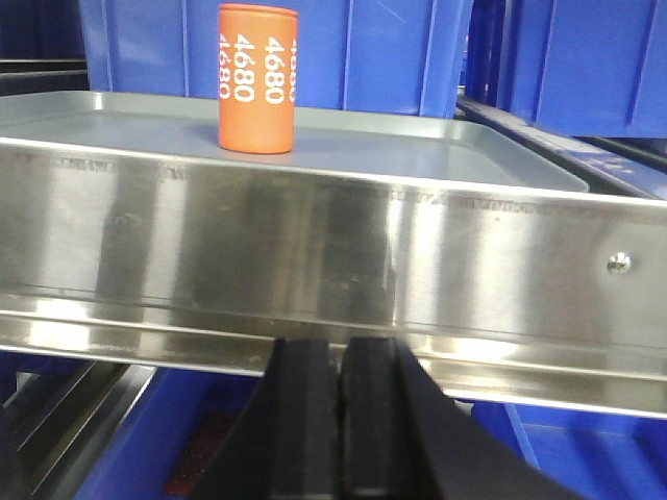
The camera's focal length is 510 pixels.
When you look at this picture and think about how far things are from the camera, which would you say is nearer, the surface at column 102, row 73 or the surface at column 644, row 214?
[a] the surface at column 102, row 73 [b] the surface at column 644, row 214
b
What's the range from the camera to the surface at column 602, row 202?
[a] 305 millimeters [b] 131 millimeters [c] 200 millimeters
c
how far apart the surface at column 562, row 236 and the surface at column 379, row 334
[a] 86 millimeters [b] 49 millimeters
a
